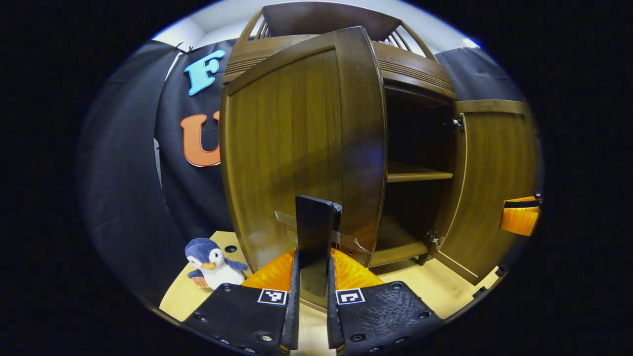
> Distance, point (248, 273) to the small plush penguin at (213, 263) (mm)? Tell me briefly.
The distance of point (248, 273) from the small plush penguin at (213, 263) is about 174 millimeters.
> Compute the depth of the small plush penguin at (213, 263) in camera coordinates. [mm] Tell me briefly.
Measured from the camera, the small plush penguin at (213, 263) is 257 millimeters away.
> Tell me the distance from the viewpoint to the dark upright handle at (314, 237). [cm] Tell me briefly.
From the viewpoint of this photo, the dark upright handle at (314, 237) is 11.0 centimeters away.
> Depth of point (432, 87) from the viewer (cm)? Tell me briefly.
Seen from the camera, point (432, 87) lies at a depth of 21.4 centimeters.
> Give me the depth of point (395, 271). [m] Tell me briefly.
From where the picture was taken, point (395, 271) is about 0.395 meters away.
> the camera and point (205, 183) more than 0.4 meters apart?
Yes
